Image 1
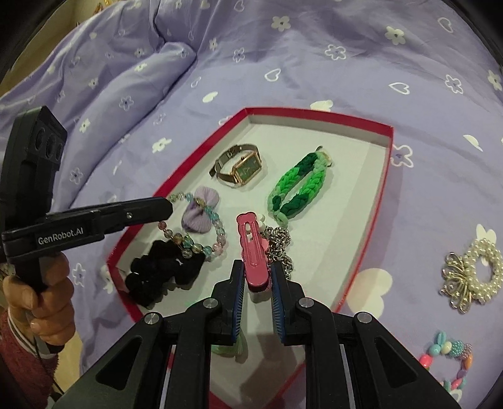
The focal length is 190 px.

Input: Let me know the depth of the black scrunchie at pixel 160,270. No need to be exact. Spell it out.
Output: one hundred forty-eight millimetres
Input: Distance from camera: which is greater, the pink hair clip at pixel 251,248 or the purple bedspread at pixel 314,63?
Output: the purple bedspread
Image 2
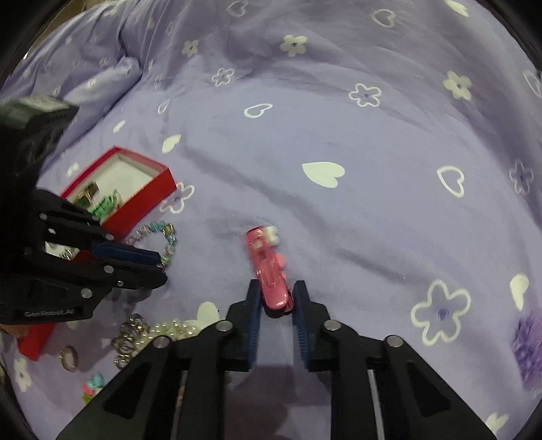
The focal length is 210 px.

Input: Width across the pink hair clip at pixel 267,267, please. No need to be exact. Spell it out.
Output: nineteen millimetres
